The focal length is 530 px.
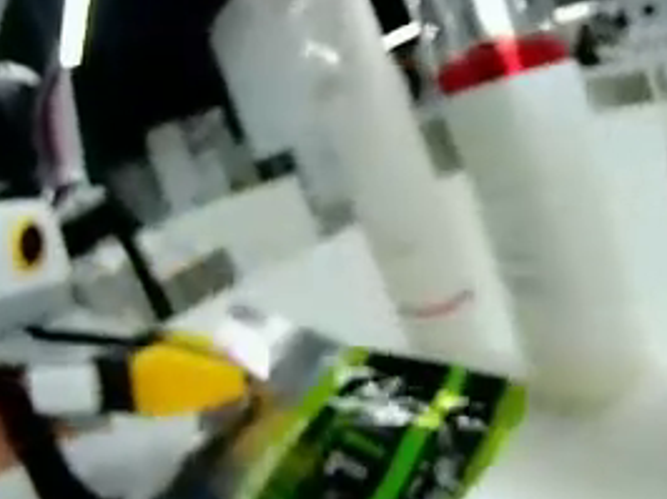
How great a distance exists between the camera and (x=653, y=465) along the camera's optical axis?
0.421 feet

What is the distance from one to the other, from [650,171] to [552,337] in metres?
0.342

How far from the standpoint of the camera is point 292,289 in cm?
50.9

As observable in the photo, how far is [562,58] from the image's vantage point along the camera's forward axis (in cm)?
15.2

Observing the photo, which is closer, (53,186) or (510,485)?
(510,485)

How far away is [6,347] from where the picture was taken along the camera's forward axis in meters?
0.221

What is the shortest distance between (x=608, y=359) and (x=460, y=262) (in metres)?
0.084

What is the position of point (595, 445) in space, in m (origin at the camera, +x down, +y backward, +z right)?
(0.063, -0.149, 0.084)

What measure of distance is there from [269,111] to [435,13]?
456.0 centimetres

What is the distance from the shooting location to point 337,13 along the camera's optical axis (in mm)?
203

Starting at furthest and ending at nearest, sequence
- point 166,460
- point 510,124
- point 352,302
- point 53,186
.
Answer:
point 53,186, point 352,302, point 166,460, point 510,124

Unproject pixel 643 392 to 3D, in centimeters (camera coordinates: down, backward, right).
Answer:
(5.0, -16.2, 11.0)

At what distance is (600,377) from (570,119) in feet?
0.291

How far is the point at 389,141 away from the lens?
21.3 centimetres

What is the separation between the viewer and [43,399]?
20.6cm

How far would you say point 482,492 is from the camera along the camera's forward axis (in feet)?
0.501

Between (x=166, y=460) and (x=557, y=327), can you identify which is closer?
(x=557, y=327)

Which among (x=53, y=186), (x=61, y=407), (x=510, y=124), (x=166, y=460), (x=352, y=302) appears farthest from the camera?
(x=53, y=186)

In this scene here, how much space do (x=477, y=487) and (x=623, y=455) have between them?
0.049 meters

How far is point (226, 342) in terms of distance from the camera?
23.1cm

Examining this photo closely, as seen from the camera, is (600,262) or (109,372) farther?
(109,372)

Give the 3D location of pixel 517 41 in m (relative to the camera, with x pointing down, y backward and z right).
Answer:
(-0.066, -0.148, 0.054)

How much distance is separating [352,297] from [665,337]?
0.825 ft
